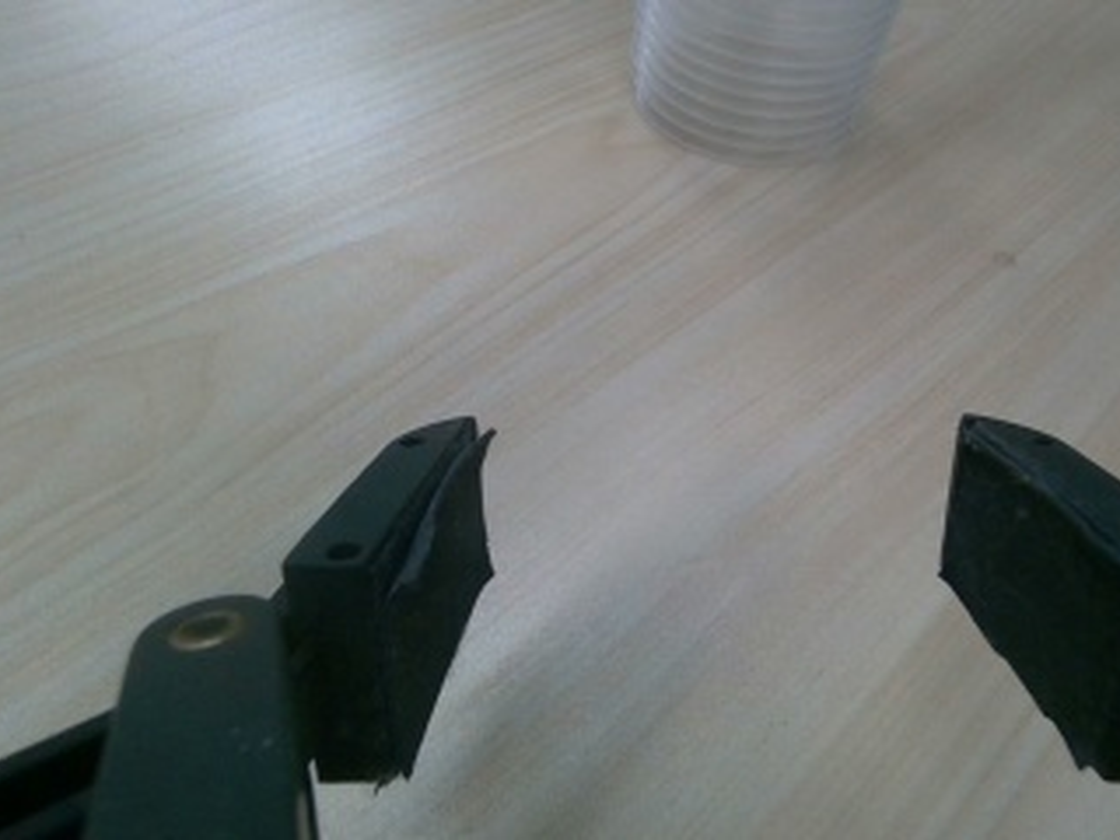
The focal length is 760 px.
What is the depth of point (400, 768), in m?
0.073
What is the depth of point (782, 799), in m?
0.124
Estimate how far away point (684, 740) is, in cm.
12.8
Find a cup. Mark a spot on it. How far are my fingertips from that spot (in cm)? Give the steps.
Where the fingertips would meet: pixel (709, 463), depth: about 11.2 cm
Cup: pixel (757, 68), depth: about 19.1 cm
Forward = object depth - fingertip depth = 19.1 - 11.2 = 7.9 cm
Right of the fingertips: about 2.0 cm
Down from the fingertips: about -9.5 cm
Total distance = sqrt(forward^2 + right^2 + down^2) = sqrt(7.9^2 + 2.0^2 + (-9.5)^2) = 12.5 cm
